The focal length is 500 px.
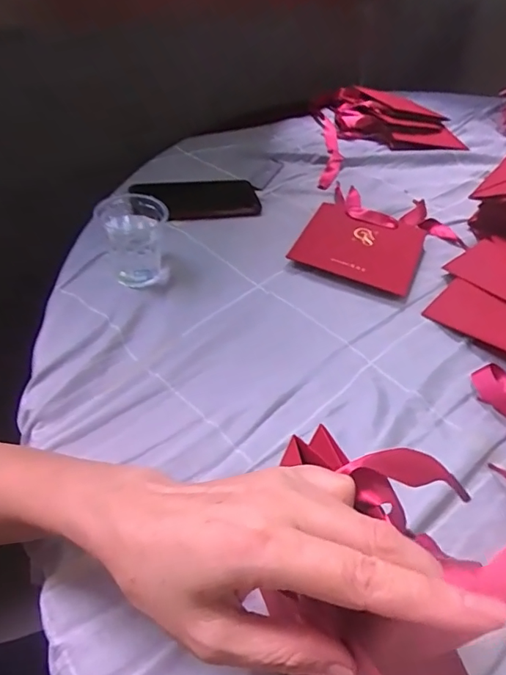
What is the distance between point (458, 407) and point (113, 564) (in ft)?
1.153

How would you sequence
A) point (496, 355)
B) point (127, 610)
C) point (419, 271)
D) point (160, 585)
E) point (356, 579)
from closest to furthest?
point (356, 579) < point (160, 585) < point (127, 610) < point (496, 355) < point (419, 271)

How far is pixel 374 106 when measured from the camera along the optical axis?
0.867 m

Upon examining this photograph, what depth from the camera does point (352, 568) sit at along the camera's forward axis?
0.171 meters

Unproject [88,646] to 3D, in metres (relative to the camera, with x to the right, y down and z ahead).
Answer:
(-0.098, 0.183, 0.295)

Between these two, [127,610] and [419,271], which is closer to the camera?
[127,610]

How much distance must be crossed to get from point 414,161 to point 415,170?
2.6 centimetres

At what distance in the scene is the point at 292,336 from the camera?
502mm

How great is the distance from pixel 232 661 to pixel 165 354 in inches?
12.02

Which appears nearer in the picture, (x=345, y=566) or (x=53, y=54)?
(x=345, y=566)

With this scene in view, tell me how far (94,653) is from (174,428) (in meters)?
0.165

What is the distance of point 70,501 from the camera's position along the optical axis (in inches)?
9.29

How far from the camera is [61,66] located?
729 millimetres

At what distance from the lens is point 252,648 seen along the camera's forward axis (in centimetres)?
18.5

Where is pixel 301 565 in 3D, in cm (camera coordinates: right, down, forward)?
(1.7, 7.9, 17.3)

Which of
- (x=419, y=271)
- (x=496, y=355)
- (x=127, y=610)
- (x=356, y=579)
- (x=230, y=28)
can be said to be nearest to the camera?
(x=356, y=579)

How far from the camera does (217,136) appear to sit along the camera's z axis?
0.804m

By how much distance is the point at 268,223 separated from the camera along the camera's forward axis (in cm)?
64.5

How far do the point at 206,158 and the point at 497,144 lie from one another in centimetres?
53.2

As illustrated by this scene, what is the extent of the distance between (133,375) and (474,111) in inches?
35.27

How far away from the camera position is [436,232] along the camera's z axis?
653 mm

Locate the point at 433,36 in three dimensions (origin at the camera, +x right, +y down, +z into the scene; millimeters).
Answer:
(426, -712, 1177)

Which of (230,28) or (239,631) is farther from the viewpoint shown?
(230,28)
